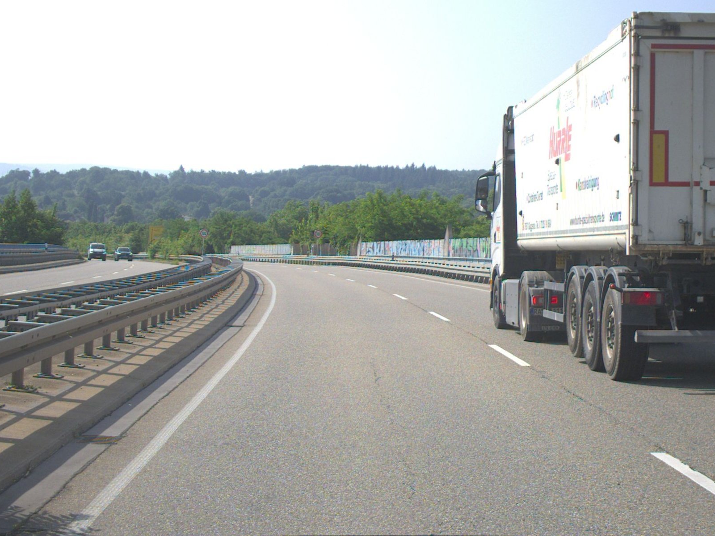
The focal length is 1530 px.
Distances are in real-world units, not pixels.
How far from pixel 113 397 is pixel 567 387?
498cm

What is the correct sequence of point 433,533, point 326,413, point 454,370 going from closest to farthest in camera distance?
1. point 433,533
2. point 326,413
3. point 454,370

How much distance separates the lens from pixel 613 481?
9851 millimetres

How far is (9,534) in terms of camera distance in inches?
319

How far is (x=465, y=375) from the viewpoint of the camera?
17.4m

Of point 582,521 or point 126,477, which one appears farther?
point 126,477

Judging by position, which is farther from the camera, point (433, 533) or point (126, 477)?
point (126, 477)

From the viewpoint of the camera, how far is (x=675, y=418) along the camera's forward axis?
524 inches

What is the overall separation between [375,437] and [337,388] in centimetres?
402

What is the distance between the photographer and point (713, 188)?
14.5 meters

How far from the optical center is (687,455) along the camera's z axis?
11037 millimetres

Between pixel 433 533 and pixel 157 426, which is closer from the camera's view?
pixel 433 533

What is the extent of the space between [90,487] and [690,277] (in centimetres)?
763

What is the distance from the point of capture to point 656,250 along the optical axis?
15.1 meters

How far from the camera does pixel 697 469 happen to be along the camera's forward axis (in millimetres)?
10434

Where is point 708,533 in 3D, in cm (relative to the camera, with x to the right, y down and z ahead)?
(186, 140, 810)

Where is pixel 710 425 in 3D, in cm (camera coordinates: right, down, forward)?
(300, 133, 1297)

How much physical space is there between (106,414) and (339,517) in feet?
15.4

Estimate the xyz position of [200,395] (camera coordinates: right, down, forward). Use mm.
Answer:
(-1537, 1241, 15047)

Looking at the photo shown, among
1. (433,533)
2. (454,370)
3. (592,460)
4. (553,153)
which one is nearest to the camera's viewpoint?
(433,533)

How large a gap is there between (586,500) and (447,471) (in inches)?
51.1

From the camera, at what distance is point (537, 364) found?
18997mm

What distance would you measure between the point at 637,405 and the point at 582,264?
8053 mm
